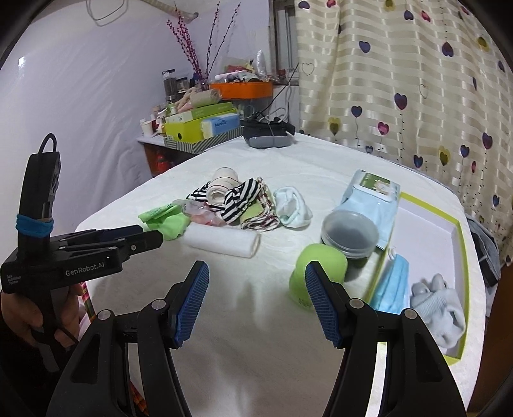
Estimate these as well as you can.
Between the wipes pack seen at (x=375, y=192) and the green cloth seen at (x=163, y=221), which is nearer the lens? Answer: The wipes pack is closer.
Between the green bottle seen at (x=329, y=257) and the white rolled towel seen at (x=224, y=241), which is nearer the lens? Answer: The green bottle is closer.
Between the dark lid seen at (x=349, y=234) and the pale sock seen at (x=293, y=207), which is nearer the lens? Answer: The dark lid is closer.
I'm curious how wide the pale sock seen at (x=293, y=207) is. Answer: I'd put it at 4.3 centimetres.
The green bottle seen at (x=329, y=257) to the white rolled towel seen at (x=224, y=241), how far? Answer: Just about 13.6 centimetres.
